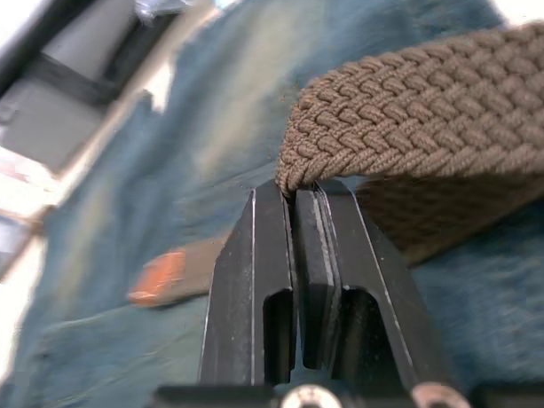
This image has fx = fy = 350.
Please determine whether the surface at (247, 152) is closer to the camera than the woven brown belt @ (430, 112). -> no
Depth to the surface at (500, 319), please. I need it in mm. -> Looks like 92 millimetres.
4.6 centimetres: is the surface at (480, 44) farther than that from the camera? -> yes
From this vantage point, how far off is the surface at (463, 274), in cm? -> Depth: 10 centimetres.
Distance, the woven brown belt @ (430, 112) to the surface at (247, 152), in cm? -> About 15 centimetres.
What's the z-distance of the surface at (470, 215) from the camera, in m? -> It's 0.10 metres away.
